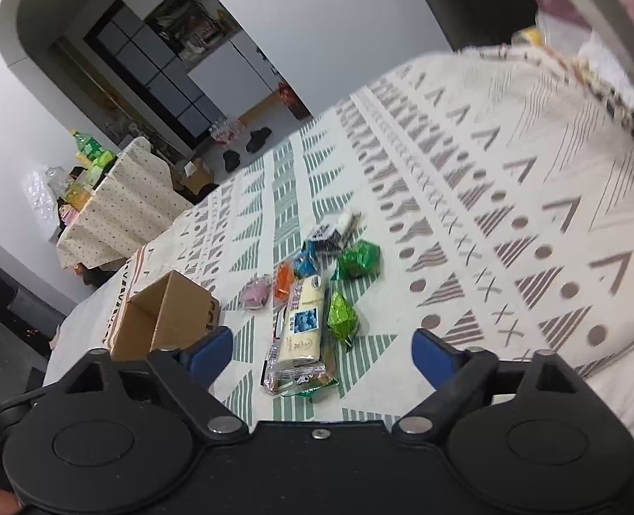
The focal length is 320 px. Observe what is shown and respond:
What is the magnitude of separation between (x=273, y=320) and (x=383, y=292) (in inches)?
6.10

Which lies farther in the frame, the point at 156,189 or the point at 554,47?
the point at 156,189

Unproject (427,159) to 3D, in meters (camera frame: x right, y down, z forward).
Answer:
(0.154, -0.135, 0.418)

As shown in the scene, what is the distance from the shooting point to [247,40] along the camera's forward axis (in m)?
2.230

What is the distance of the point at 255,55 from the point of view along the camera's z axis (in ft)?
7.653

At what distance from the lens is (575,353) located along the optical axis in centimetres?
17.7

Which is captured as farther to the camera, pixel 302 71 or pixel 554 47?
pixel 302 71

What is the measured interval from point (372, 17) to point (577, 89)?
54.16 inches

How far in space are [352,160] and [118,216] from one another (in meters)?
0.894

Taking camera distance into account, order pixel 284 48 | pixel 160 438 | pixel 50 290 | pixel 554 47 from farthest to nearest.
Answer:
1. pixel 50 290
2. pixel 284 48
3. pixel 554 47
4. pixel 160 438

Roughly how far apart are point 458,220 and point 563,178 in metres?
0.130

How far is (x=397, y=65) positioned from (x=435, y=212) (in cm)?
146.8

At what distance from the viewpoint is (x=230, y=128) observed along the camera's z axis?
2.571 meters

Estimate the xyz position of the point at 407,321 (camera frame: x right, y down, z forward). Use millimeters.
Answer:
(86, 61, 298)

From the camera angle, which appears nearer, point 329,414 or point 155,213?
point 329,414

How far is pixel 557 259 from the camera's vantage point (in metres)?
0.228

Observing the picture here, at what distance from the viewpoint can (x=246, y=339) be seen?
421 mm

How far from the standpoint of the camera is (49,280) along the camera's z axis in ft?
4.707

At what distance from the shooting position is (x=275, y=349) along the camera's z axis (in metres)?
0.355

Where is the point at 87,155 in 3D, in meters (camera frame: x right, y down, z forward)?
(-0.936, -0.411, 1.033)

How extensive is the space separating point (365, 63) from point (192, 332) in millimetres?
1549

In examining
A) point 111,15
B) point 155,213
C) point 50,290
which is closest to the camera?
point 155,213

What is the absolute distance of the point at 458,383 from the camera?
0.071 metres
